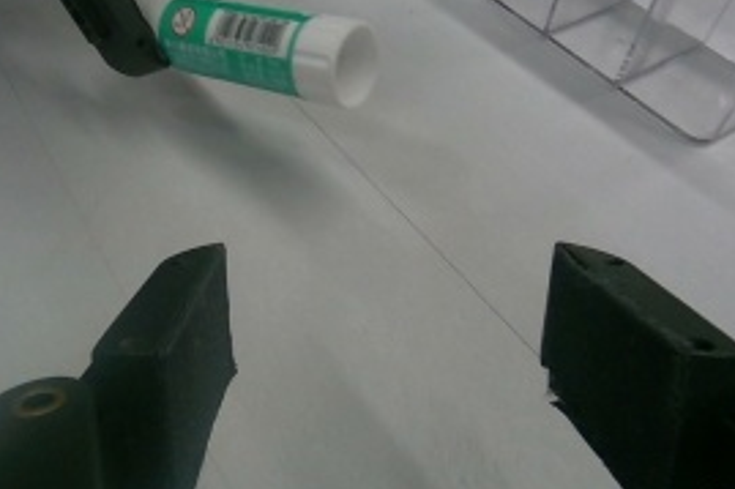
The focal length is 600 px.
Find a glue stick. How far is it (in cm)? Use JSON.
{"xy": [290, 53], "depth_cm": 17.4}
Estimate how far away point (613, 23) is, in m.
0.243
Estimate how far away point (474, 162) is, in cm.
21.9
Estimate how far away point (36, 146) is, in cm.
22.1
